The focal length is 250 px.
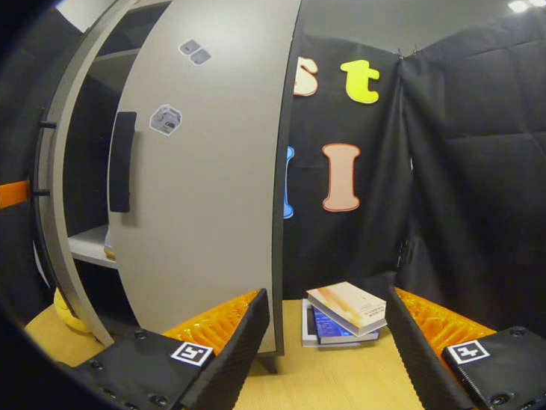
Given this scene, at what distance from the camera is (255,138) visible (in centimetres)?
33.7

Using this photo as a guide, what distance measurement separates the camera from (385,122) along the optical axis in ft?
3.277

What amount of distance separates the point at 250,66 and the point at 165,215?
0.904ft

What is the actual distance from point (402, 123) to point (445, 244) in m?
0.689

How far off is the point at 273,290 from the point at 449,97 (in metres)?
0.948

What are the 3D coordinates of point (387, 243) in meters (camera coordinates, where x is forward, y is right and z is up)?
(1.010, 0.524, -0.213)

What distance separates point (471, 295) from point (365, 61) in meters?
1.300

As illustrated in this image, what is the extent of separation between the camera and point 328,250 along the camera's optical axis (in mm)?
1029

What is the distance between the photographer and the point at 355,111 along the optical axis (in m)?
0.986

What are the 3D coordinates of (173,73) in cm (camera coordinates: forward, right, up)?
(27.7, -15.8, 20.5)

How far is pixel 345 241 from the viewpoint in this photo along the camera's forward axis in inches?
40.84

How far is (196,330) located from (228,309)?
2.8 cm

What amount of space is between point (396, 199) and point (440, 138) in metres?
0.386

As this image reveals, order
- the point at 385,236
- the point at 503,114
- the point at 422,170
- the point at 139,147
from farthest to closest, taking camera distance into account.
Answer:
the point at 385,236
the point at 422,170
the point at 503,114
the point at 139,147

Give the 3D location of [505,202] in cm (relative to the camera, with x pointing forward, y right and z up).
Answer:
(43.6, 64.4, -0.4)

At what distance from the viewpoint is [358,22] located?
88.4 centimetres

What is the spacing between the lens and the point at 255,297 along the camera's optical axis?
5.56 inches

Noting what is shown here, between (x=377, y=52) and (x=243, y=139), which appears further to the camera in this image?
(x=377, y=52)

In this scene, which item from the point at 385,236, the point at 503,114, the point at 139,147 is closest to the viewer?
the point at 139,147

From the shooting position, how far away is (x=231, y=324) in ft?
0.357

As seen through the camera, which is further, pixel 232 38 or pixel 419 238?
pixel 419 238

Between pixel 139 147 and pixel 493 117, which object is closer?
pixel 139 147

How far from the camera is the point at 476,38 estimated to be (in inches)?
16.50
